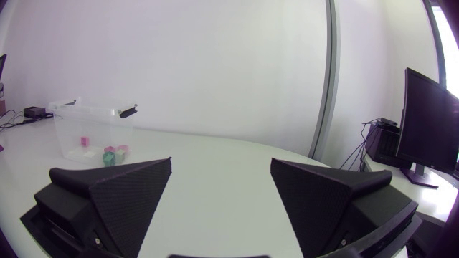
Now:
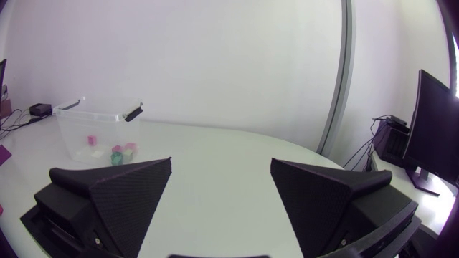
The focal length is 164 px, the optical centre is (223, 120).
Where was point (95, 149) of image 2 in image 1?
[88, 150]
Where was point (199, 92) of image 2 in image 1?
[191, 100]
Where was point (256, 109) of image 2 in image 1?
[246, 117]
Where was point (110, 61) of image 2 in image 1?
[106, 69]
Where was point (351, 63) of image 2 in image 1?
[337, 68]
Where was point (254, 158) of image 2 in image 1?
[245, 161]
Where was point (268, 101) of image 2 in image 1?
[258, 109]
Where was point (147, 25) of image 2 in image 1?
[143, 35]
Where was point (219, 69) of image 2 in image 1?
[211, 78]
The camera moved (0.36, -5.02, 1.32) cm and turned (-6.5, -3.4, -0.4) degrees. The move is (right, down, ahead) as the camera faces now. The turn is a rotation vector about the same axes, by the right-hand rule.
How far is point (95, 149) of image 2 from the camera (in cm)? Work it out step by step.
Same point in image 1: (88, 150)
Lens distortion: too large to triangulate
Depth ~ 35.7 cm
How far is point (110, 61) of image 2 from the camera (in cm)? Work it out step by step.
Same point in image 1: (106, 69)
Lens distortion: too large to triangulate
Depth ~ 65.9 cm
